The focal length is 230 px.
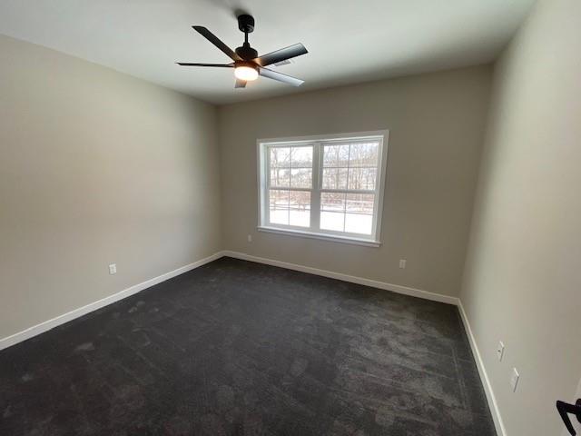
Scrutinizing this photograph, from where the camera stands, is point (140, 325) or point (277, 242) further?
point (277, 242)

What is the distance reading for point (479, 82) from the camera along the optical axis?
233cm

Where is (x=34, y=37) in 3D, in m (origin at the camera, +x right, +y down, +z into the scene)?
(-2.11, -1.49, 1.91)

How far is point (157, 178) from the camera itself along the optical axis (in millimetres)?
3086

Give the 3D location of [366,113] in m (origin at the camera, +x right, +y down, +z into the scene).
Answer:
(0.94, -1.30, 2.87)

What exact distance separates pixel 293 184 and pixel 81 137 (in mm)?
2534

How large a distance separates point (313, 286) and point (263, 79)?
2.68 metres

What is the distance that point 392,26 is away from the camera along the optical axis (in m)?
1.77

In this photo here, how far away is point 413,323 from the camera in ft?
7.76

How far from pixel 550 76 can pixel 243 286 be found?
3247 millimetres

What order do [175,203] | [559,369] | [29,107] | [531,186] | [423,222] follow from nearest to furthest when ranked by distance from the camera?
[559,369] < [531,186] < [29,107] < [423,222] < [175,203]

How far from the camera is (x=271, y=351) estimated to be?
1972 mm

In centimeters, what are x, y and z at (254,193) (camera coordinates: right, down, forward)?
(-60, -40, 385)

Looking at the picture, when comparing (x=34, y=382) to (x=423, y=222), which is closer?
(x=34, y=382)

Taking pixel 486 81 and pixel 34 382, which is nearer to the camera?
pixel 34 382

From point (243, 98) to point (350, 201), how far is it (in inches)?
86.9

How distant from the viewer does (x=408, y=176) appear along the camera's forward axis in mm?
2748

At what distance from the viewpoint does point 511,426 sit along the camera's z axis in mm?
1241

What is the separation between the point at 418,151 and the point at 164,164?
3226 mm

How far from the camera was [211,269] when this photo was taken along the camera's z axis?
371 centimetres

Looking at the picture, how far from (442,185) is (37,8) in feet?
12.3

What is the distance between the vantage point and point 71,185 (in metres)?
2.31

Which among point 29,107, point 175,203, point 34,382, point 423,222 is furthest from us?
point 175,203
